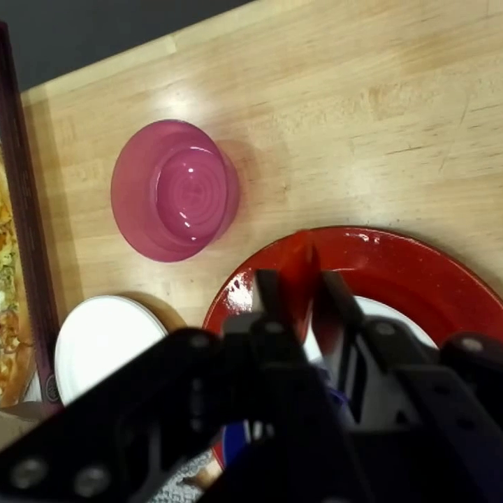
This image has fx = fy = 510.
- the pink bowl grip opening: 11 cm
- camera range to the pink bowl: 47 cm
